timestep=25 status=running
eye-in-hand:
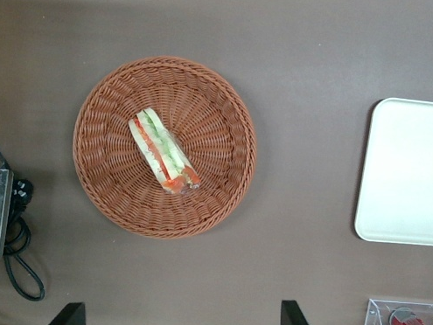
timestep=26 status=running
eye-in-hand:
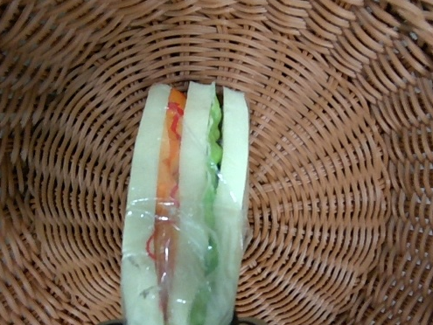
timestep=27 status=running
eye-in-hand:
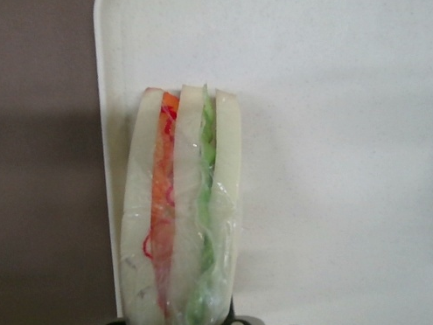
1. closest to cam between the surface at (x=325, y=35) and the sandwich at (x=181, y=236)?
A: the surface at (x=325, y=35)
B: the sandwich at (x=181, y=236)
B
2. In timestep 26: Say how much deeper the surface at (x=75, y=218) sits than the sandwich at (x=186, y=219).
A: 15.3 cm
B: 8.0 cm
B
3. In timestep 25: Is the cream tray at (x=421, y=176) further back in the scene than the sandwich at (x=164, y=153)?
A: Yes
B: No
A
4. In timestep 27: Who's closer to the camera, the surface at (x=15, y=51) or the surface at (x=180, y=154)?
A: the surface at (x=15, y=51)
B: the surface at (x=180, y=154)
B
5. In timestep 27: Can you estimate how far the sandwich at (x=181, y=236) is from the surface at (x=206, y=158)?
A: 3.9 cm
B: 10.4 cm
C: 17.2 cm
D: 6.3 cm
A
